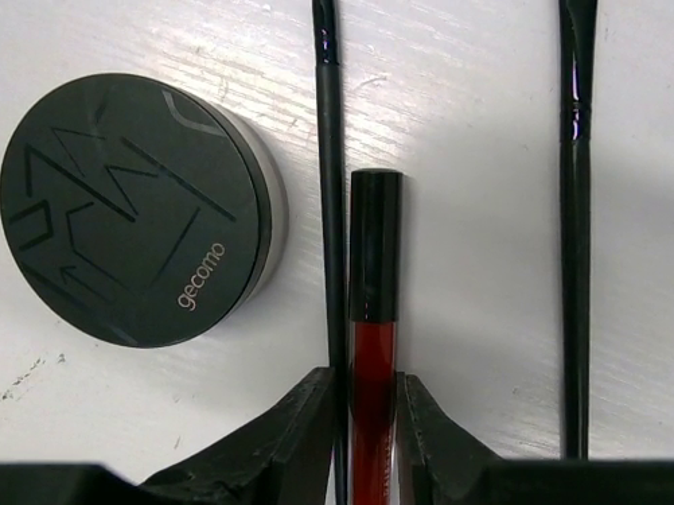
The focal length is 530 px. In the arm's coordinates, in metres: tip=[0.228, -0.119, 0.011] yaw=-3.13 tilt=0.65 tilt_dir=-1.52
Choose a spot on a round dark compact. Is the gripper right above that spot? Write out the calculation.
Round dark compact: at (145, 210)
Where the gripper would land: (361, 383)
Offset right in the picture ≈ -0.047 m
Offset up in the picture ≈ 0.048 m
Picture right, in the arm's axes = (cos(yaw), sin(yaw)) = (cos(-3.13), sin(-3.13)) = (-1.000, -0.012)
Picture up, in the arm's axes = (-sin(yaw), cos(yaw)) = (0.012, -1.000)
Move = offset right × picture right + offset up × picture up = -0.047 × (-1.000, -0.012) + 0.048 × (0.012, -1.000) = (0.048, -0.047) m
New position = tip + move = (0.228, -0.119) + (0.048, -0.047) = (0.276, -0.166) m
Distance to move = √(0.048² + (-0.047)²) = 0.067 m
Lined up (within 0.02 m)? 0.067 ≥ 0.02, so no
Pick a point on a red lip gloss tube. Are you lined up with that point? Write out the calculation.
Red lip gloss tube: at (376, 187)
Where the gripper would land: (361, 383)
Offset right in the picture ≈ 0.005 m
Offset up in the picture ≈ 0.053 m
Picture right, in the arm's axes = (cos(yaw), sin(yaw)) = (cos(-3.13), sin(-3.13)) = (-1.000, -0.012)
Picture up, in the arm's axes = (-sin(yaw), cos(yaw)) = (0.012, -1.000)
Move = offset right × picture right + offset up × picture up = 0.005 × (-1.000, -0.012) + 0.053 × (0.012, -1.000) = (-0.004, -0.053) m
New position = tip + move = (0.228, -0.119) + (-0.004, -0.053) = (0.224, -0.172) m
Distance to move = √((-0.004)² + (-0.053)²) = 0.053 m
Lined up (within 0.02 m)? 0.053 ≥ 0.02, so no
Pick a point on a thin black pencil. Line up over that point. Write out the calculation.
Thin black pencil: at (579, 376)
Where the gripper would land: (361, 383)
Offset right in the picture ≈ 0.061 m
Offset up in the picture ≈ 0.003 m
Picture right, in the arm's axes = (cos(yaw), sin(yaw)) = (cos(-3.13), sin(-3.13)) = (-1.000, -0.012)
Picture up, in the arm's axes = (-sin(yaw), cos(yaw)) = (0.012, -1.000)
Move = offset right × picture right + offset up × picture up = 0.061 × (-1.000, -0.012) + 0.003 × (0.012, -1.000) = (-0.061, -0.004) m
New position = tip + move = (0.228, -0.119) + (-0.061, -0.004) = (0.167, -0.123) m
Distance to move = √((-0.061)² + (-0.004)²) = 0.061 m
Lined up before moving (within 0.02 m)? 0.061 ≥ 0.02, so no
